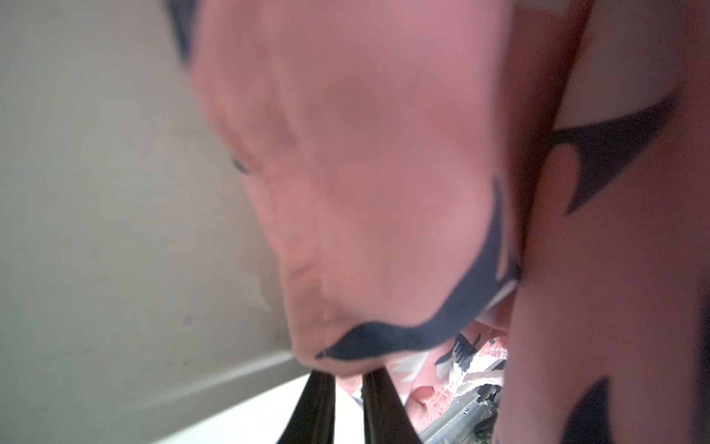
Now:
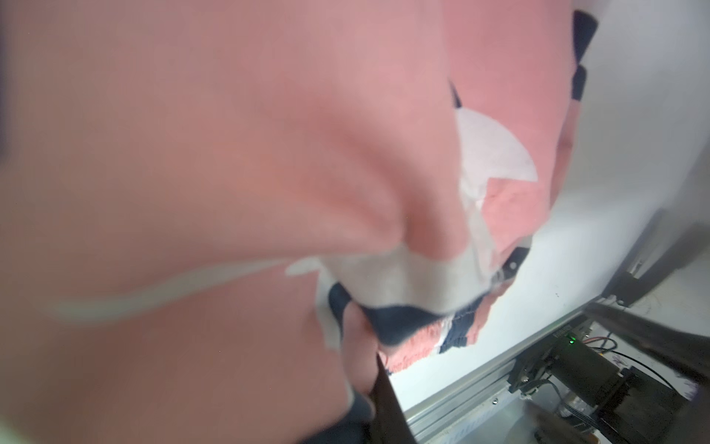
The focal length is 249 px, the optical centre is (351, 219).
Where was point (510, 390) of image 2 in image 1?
[478, 399]
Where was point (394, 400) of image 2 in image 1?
on the gripper
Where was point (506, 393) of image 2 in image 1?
[474, 402]
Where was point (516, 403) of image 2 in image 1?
[479, 409]
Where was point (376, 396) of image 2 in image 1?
on the gripper
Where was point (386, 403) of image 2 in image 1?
on the gripper
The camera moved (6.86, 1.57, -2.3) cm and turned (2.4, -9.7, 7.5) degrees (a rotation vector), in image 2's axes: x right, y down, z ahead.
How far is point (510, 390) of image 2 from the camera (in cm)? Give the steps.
In image 1: (478, 399)
Lens distortion: small, but non-square pixels can throw off triangulation
Depth by eye ≈ 35.3 cm
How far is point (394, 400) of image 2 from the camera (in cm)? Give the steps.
In image 1: it moves with the camera, so can't triangulate
Depth by eye ≈ 6.7 cm
